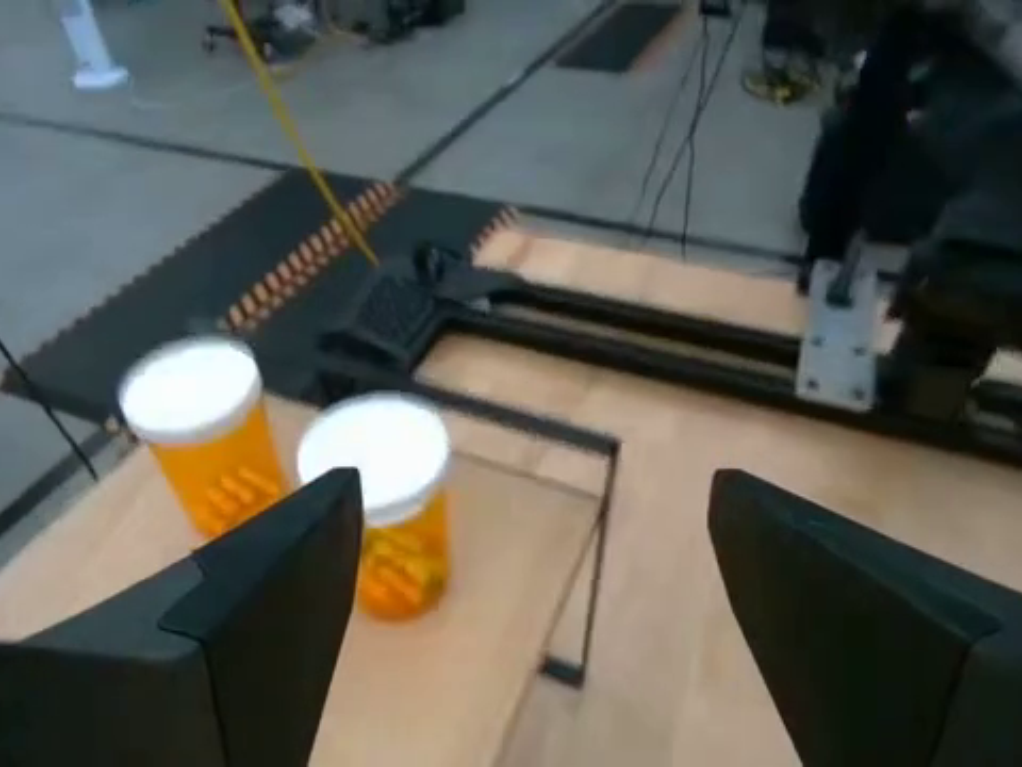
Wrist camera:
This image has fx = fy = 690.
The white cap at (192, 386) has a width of 4.4 cm.
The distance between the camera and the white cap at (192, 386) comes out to 22.8 cm.
